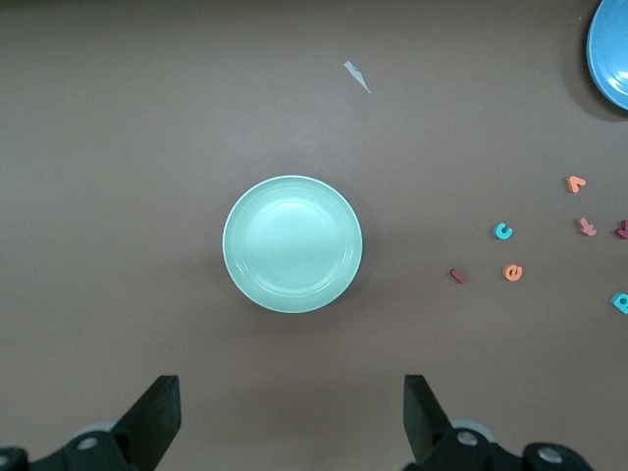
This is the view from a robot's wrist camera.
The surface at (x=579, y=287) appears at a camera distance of 23.2 in.
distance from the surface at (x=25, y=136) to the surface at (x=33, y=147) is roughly 0.7 in
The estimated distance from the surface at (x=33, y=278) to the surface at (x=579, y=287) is 32.7 in.
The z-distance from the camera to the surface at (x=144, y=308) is 22.5 in.
